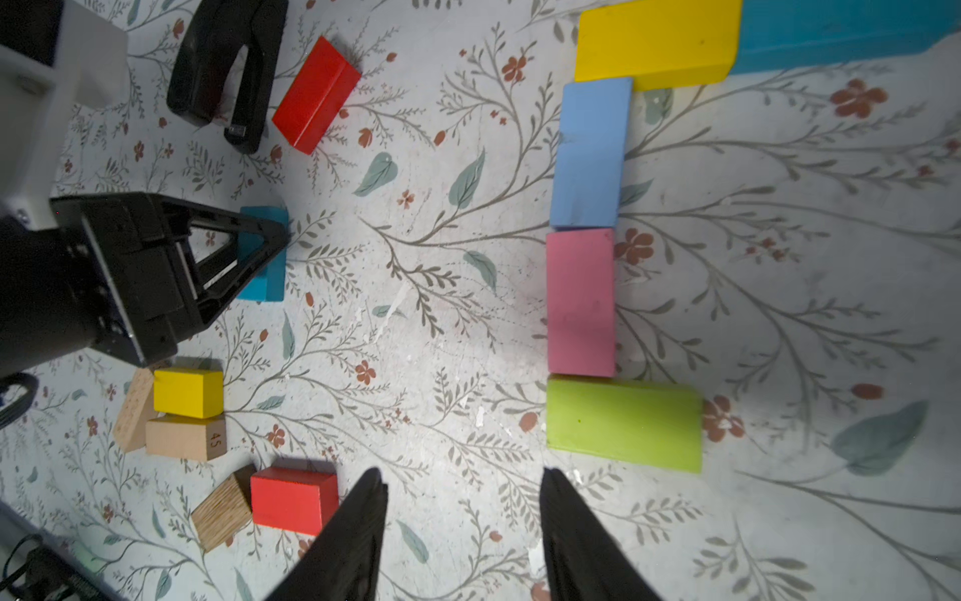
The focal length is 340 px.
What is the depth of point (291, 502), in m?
0.209
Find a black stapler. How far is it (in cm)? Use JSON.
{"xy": [231, 23], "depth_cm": 21.3}
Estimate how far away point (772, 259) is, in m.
0.137
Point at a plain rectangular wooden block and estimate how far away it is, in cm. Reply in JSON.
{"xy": [181, 436], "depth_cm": 25.0}
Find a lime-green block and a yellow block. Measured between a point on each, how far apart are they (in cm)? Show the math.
Lime-green block: at (635, 422), depth ≈ 14.1 cm
Yellow block: at (665, 42), depth ≈ 14.0 cm
Offset across the image ≈ 14.8 cm
Depth offset = 14.1 - 14.0 = 0.1 cm
Straight-line distance = sqrt(offset across the image^2 + depth offset^2) = sqrt(14.8^2 + 0.1^2) = 14.8 cm
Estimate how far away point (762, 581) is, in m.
0.136
